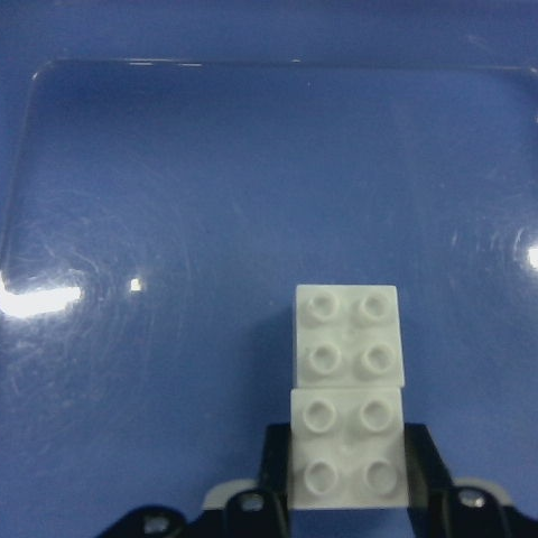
I need the width of the block near <346, 327>. Roughly is fine. Don't use digits.
Answer: Three centimetres
Of the block near <346, 327> and the blue tray, which is a longer way from the camera?
Answer: The blue tray
